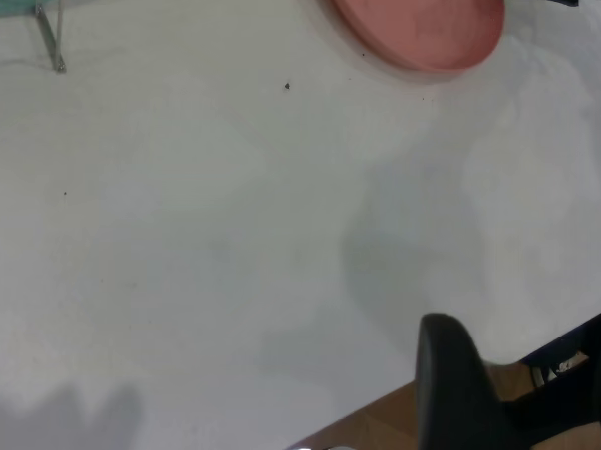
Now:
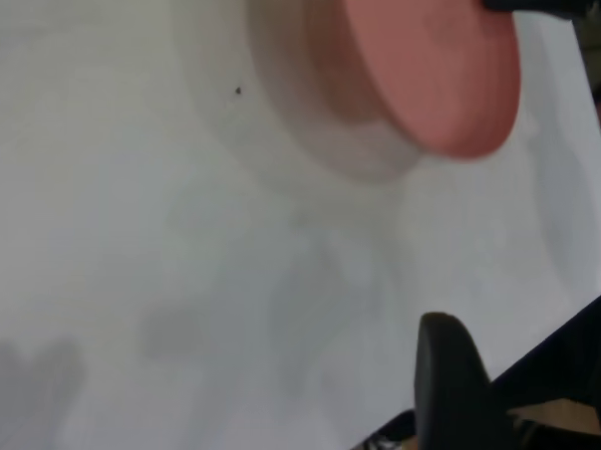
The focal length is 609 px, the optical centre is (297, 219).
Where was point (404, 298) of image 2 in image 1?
[413, 287]
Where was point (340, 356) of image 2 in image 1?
[360, 331]
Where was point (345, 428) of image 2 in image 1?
[367, 387]
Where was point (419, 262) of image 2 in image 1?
[425, 260]
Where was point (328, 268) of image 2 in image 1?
[347, 263]
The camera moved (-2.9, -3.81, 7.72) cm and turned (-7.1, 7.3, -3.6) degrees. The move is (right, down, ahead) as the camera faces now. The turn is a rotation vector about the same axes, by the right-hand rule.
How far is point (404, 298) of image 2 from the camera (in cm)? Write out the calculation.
Same point in image 1: (413, 287)
Lens distortion: small
Corrected for the turn = (413, 287) rotated by (7.1, -7.3, 3.6) degrees = (332, 215)
Disparity in y = 215 - 298 = -83 px
Pixels from centre = 215 - 219 = -4 px
Depth = (focal length × move down - pixels from centre × move ahead) / disparity = (609 × (-3.81) - (-4) × 7.72) / (-83) = (-2320.29 - (-30.88)) / (-83) = -2289.41 / (-83) = 27.6 cm
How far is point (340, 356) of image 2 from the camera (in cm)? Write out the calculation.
Same point in image 1: (360, 331)
Lens distortion: small
Corrected for the turn = (360, 331) rotated by (7.1, -7.3, 3.6) degrees = (277, 255)
Disparity in y = 255 - 356 = -101 px
Pixels from centre = 255 - 219 = 36 px
Depth = (focal length × move down - pixels from centre × move ahead) / disparity = (609 × (-3.81) - 36 × 7.72) / (-101) = (-2320.29 - 277.92) / (-101) = -2598.21 / (-101) = 25.7 cm
